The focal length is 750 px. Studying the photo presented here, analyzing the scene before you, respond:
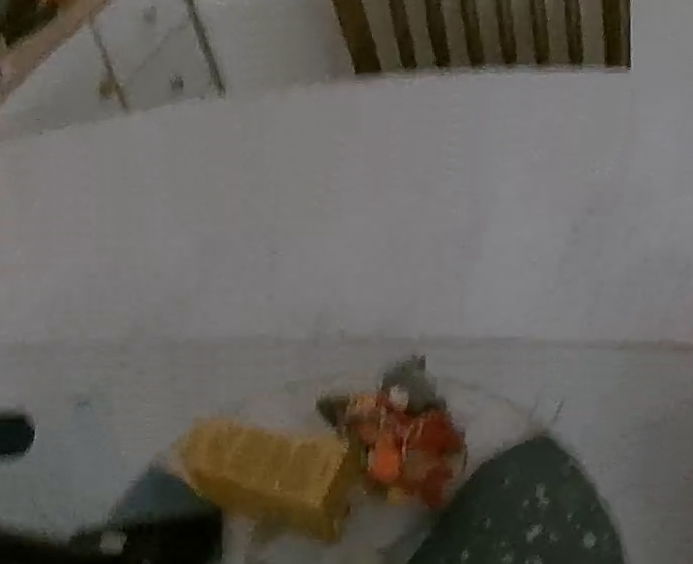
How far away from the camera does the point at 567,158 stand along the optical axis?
1.527 ft

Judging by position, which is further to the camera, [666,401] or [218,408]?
[218,408]

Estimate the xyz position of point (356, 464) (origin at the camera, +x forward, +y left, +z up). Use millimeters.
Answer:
(301, -4, -74)

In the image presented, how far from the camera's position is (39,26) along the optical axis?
102.0cm

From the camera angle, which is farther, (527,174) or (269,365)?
(527,174)

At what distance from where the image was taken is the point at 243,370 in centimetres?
39.2

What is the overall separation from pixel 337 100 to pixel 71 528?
0.387 m

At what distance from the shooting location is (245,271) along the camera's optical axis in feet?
1.491

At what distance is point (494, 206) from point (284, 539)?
9.31 inches

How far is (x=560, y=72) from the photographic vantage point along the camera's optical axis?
552 mm

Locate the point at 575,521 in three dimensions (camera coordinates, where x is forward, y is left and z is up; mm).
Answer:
(279, -92, -93)

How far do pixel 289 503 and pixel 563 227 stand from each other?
0.746 ft

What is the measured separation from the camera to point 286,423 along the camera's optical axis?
357mm

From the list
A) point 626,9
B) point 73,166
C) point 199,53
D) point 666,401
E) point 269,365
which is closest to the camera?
point 666,401

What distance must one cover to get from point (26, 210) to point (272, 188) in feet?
0.793

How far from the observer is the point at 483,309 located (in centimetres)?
38.2

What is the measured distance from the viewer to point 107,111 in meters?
1.052

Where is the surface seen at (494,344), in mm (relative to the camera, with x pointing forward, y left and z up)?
(361, -72, -30)

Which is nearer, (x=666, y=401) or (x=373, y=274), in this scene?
(x=666, y=401)

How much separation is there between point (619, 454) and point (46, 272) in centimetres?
41.4

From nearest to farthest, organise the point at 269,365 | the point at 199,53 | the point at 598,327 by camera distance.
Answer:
1. the point at 598,327
2. the point at 269,365
3. the point at 199,53

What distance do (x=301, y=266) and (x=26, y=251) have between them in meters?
0.252

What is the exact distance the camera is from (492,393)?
0.339 metres
